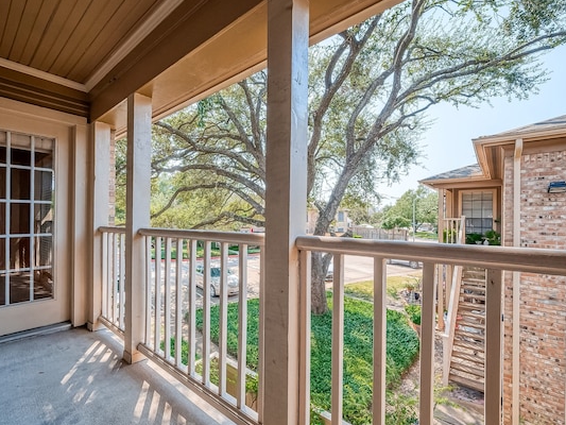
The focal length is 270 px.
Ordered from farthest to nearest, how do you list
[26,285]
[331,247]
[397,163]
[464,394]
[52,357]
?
1. [397,163]
2. [464,394]
3. [26,285]
4. [52,357]
5. [331,247]

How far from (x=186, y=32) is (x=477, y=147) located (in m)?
3.65

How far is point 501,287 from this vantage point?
835mm

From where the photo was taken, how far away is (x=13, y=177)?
233 centimetres

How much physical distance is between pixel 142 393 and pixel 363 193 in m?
5.61

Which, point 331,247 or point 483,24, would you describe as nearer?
point 331,247

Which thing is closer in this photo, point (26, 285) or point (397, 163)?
point (26, 285)

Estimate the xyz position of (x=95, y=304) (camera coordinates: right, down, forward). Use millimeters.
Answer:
(-1877, 915, 2568)

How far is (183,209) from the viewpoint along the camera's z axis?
6.82 meters

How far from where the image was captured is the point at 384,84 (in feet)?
18.5

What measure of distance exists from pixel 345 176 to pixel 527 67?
322 centimetres

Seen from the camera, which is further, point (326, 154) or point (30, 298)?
point (326, 154)

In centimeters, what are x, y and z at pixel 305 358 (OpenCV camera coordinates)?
(9, 64, 119)

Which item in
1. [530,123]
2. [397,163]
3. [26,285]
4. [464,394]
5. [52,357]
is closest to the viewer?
[52,357]

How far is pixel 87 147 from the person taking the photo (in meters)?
2.68

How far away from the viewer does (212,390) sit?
5.02ft

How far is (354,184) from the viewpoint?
6.29 m

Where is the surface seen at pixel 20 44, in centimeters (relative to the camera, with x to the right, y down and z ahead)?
(-209, -134, 202)

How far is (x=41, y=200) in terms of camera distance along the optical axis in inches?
97.9

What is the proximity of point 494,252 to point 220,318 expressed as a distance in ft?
4.30

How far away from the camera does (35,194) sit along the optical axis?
2.46m

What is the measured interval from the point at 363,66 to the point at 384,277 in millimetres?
5656

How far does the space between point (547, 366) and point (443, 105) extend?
4.50m
